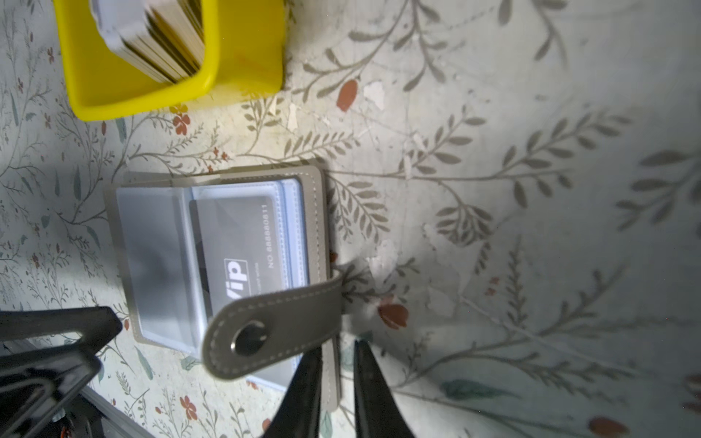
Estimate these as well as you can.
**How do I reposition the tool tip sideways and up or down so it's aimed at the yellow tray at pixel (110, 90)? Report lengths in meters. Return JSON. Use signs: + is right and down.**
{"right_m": -0.099, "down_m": -0.084}

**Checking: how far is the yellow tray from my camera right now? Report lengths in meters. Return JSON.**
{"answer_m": 0.109}

